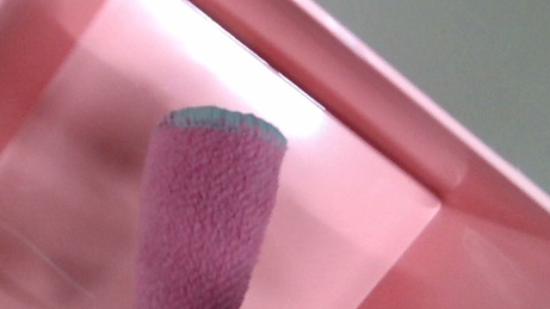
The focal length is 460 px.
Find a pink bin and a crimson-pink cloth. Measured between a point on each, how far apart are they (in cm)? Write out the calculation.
Pink bin: pixel (419, 271), depth ≈ 25.8 cm
Crimson-pink cloth: pixel (209, 185), depth ≈ 11.2 cm
Offset across the image ≈ 13.0 cm
Depth offset = 25.8 − 11.2 = 14.6 cm
Total distance = √(offset across the image² + depth offset²) = √(13.0² + 14.6²) = 19.5 cm
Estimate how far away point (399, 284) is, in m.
0.264
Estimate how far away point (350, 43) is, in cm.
17.0
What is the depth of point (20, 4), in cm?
15.7
